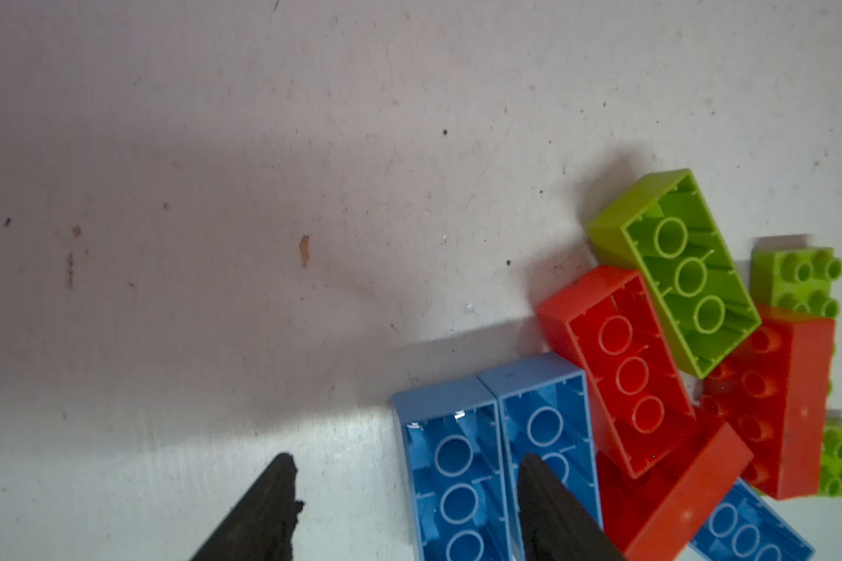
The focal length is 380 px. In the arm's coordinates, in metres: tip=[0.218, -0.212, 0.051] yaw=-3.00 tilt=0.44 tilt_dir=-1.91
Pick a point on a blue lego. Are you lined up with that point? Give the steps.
Blue lego: pixel (747, 542)
Spot straight below the gripper: (376, 402)
Error right in the image ~ 0.147 m
Error up in the image ~ -0.060 m
Image right, in the arm's axes = (cos(yaw), sin(yaw)) = (cos(-3.00), sin(-3.00)) = (-0.990, -0.141)
Image up, in the arm's axes = (-sin(yaw), cos(yaw)) = (0.141, -0.990)
Move = error right * image right + error up * image up = 0.147 * (-0.990, -0.141) + (-0.060) * (0.141, -0.990) = (-0.154, 0.039) m
Goal = tip + move = (0.218, -0.212) + (-0.154, 0.039) = (0.064, -0.173) m
Distance to move = sqrt((-0.154)**2 + 0.039**2) = 0.159 m
Lined up (within 0.02 m)? 0.159 >= 0.02, so no
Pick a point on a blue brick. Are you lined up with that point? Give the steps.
Blue brick: pixel (540, 387)
Spot straight below the gripper: (376, 402)
Error right in the image ~ 0.050 m
Error up in the image ~ 0.010 m
Image right, in the arm's axes = (cos(yaw), sin(yaw)) = (cos(-3.00), sin(-3.00)) = (-0.990, -0.141)
Image up, in the arm's axes = (-sin(yaw), cos(yaw)) = (0.141, -0.990)
Move = error right * image right + error up * image up = 0.050 * (-0.990, -0.141) + 0.010 * (0.141, -0.990) = (-0.048, -0.017) m
Goal = tip + move = (0.218, -0.212) + (-0.048, -0.017) = (0.170, -0.229) m
Distance to move = sqrt((-0.048)**2 + (-0.017)**2) = 0.051 m
Lined up (within 0.02 m)? 0.051 >= 0.02, so no
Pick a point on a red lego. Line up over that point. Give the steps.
Red lego: pixel (601, 326)
Spot straight below the gripper: (376, 402)
Error right in the image ~ 0.073 m
Error up in the image ~ 0.028 m
Image right, in the arm's axes = (cos(yaw), sin(yaw)) = (cos(-3.00), sin(-3.00)) = (-0.990, -0.141)
Image up, in the arm's axes = (-sin(yaw), cos(yaw)) = (0.141, -0.990)
Move = error right * image right + error up * image up = 0.073 * (-0.990, -0.141) + 0.028 * (0.141, -0.990) = (-0.068, -0.038) m
Goal = tip + move = (0.218, -0.212) + (-0.068, -0.038) = (0.150, -0.250) m
Distance to move = sqrt((-0.068)**2 + (-0.038)**2) = 0.078 m
Lined up to begin with (within 0.02 m)? 0.078 >= 0.02, so no
